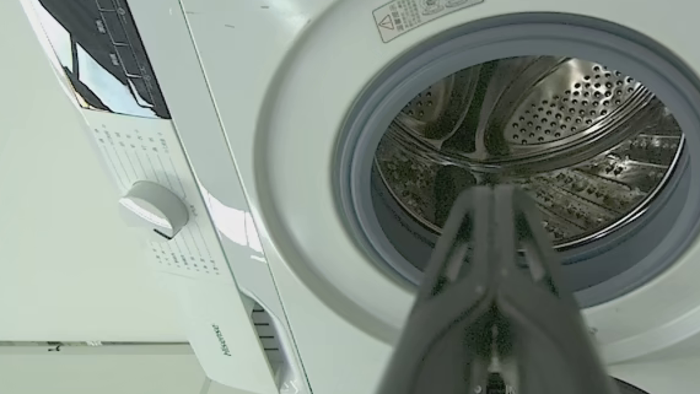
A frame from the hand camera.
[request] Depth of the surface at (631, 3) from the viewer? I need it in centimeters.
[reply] 39.0 centimeters, roughly.
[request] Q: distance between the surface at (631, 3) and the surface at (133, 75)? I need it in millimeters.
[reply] I get 368 millimeters.
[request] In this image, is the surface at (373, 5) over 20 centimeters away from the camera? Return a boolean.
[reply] true
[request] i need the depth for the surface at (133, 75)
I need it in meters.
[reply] Around 0.491 meters.
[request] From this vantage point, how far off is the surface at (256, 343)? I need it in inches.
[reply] Its depth is about 27.0 inches.
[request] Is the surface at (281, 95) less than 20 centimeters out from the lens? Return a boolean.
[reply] false
